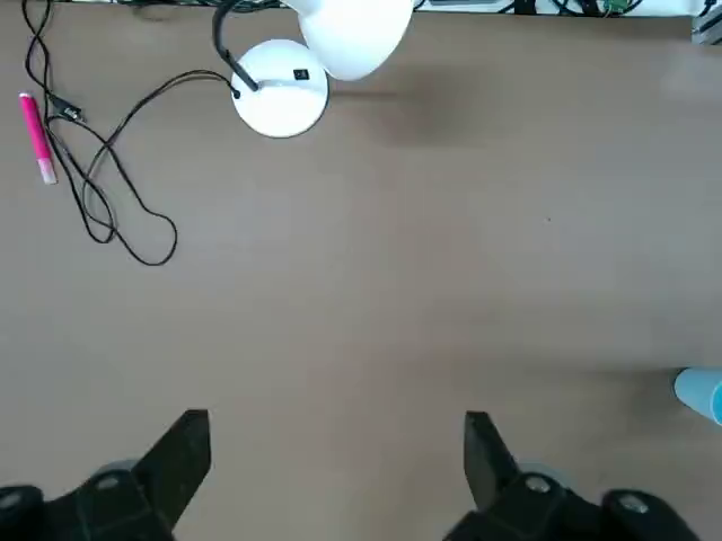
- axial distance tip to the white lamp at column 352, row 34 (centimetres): 21.4
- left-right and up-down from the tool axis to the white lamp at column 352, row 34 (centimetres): left by 0.4; up by 21.6
